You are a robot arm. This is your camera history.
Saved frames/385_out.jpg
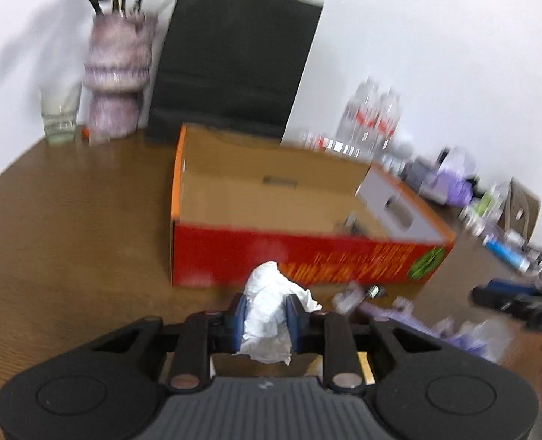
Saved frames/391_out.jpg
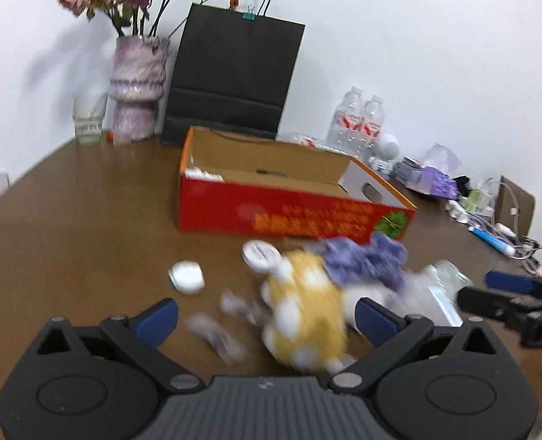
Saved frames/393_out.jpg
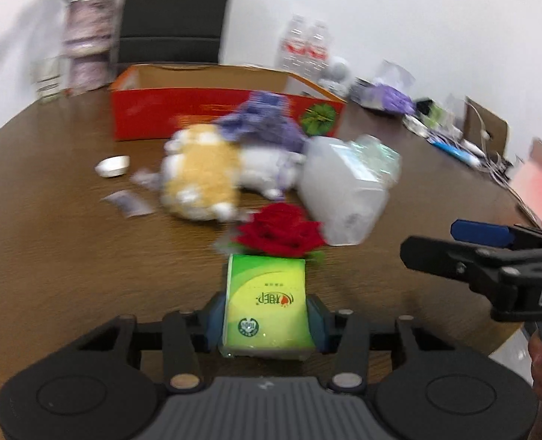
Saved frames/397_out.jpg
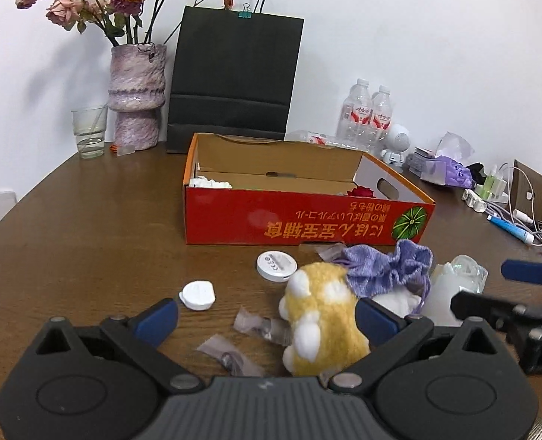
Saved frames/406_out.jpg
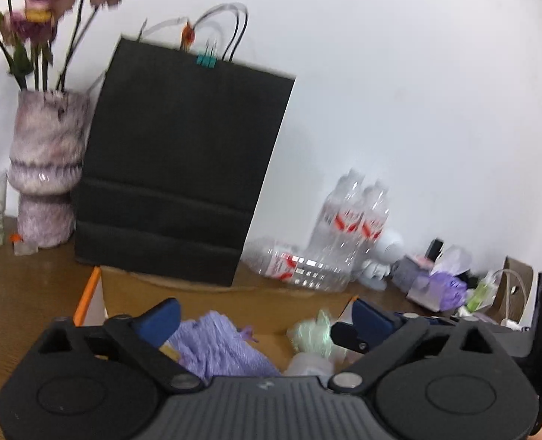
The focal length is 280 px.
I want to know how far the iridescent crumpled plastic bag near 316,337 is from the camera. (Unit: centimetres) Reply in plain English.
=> It's roughly 28.9cm from the lens.
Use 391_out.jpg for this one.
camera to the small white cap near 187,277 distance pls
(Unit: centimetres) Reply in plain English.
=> I'd say 23.9cm.
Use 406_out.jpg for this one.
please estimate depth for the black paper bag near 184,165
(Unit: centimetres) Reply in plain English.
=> Somewhere near 35.5cm.
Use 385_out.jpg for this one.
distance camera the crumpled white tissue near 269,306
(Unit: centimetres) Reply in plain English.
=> Maybe 13.6cm.
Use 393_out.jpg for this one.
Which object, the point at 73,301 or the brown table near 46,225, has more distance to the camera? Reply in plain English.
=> It's the brown table near 46,225.
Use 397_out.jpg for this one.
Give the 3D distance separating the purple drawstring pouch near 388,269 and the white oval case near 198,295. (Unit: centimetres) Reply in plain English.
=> Somewhere around 15.3cm.
